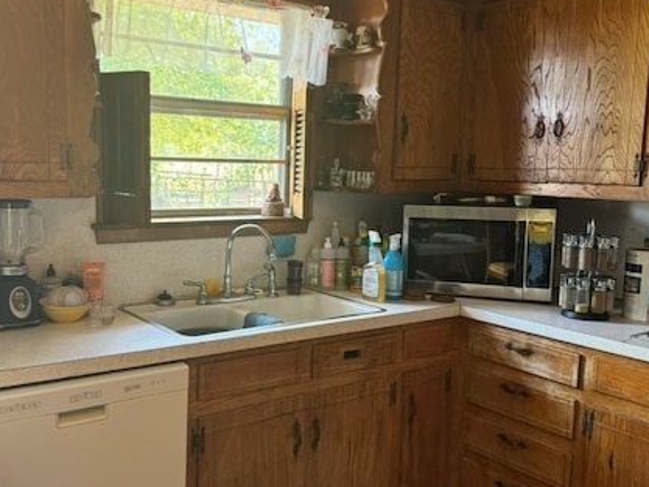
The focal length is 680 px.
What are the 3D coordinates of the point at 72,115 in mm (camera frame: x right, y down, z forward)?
(-757, -383, 1998)

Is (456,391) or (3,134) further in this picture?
(456,391)

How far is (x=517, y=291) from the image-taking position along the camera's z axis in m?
2.77

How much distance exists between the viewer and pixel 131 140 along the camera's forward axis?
2.42 m

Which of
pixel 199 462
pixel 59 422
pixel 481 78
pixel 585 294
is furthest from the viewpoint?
pixel 481 78

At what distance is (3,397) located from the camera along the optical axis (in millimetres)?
1658

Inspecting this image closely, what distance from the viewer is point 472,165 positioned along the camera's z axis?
3.03 metres

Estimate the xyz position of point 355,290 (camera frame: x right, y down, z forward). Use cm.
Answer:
(13, 20, 290)

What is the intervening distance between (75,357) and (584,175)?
78.1 inches

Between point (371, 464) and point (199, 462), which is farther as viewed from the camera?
point (371, 464)

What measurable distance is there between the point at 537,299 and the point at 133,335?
5.24ft

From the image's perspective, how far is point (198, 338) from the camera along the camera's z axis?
206 centimetres

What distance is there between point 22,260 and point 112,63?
31.7 inches

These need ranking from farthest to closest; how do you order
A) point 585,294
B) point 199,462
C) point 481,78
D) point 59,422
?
1. point 481,78
2. point 585,294
3. point 199,462
4. point 59,422

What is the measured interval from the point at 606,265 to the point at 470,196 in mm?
696

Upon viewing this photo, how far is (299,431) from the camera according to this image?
231cm

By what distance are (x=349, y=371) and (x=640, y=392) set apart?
944 mm

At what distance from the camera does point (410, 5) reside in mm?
2766

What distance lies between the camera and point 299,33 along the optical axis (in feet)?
9.44

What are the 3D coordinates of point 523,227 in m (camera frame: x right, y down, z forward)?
(0.79, -0.06, 2.74)

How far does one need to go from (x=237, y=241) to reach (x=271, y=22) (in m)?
0.94

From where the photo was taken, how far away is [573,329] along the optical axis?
7.82 ft
